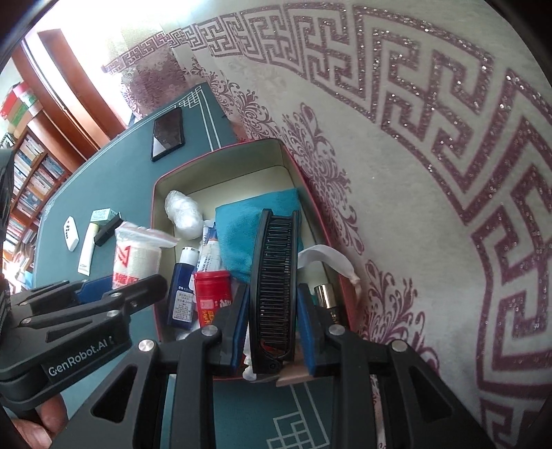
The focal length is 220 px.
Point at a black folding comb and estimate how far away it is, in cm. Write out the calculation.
Pixel: (273, 306)
Opposite edges: (250, 291), (296, 292)
Size in pixels = sqrt((296 - 250)^2 + (292 - 291)^2) = 46 px
Actual size ≈ 2.4 cm
Depth = focal length * actual size / size in pixels = 220 * 2.4 / 46 = 11.5 cm
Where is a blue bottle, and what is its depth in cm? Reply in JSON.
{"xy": [181, 296], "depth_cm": 18.6}
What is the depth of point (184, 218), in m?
0.23
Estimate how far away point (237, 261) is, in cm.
17.0
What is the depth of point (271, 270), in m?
0.12
